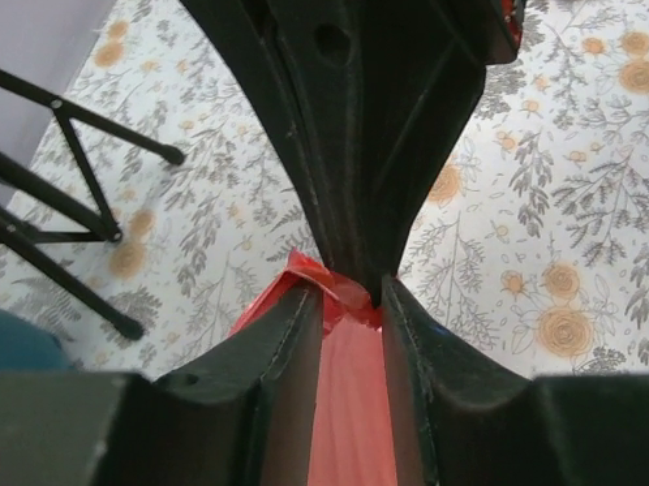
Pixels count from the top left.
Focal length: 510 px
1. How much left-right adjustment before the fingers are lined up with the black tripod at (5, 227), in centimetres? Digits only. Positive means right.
-24.4
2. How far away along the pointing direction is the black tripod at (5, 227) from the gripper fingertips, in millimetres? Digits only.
141
